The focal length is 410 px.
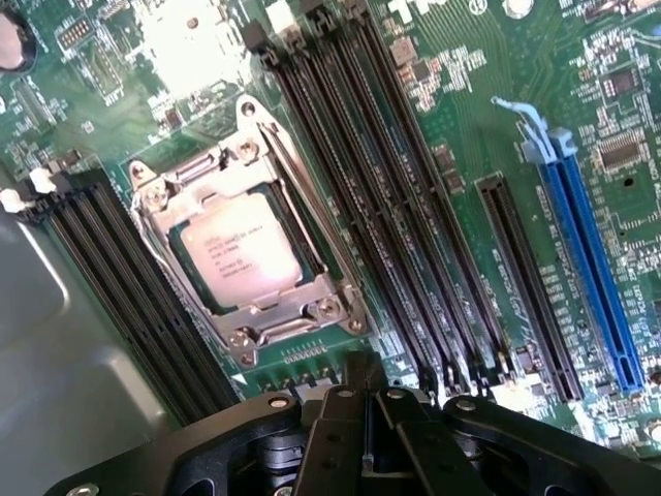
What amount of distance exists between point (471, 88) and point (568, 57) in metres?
0.029

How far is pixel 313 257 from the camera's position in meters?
0.162

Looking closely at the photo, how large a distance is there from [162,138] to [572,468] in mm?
167

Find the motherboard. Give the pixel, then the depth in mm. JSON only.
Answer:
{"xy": [465, 93], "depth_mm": 134}

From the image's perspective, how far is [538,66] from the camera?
127 mm

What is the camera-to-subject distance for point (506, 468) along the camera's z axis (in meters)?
0.090

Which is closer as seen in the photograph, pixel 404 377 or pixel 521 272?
pixel 521 272

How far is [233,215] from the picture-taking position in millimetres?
159

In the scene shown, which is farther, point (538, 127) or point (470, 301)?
point (470, 301)

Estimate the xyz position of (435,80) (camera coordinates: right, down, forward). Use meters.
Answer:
(0.035, -0.057, 0.135)

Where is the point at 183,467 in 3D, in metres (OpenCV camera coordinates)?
(-0.028, 0.041, 0.078)

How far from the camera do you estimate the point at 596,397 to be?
0.160 meters

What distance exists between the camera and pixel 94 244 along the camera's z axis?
0.183 m

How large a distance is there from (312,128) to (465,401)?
101mm

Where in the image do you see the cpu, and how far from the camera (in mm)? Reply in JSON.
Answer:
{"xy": [239, 251], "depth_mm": 163}

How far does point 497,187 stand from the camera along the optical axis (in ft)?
0.434

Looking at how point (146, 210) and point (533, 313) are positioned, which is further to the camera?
point (146, 210)

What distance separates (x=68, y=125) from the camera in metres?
0.170

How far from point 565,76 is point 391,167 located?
0.060 metres
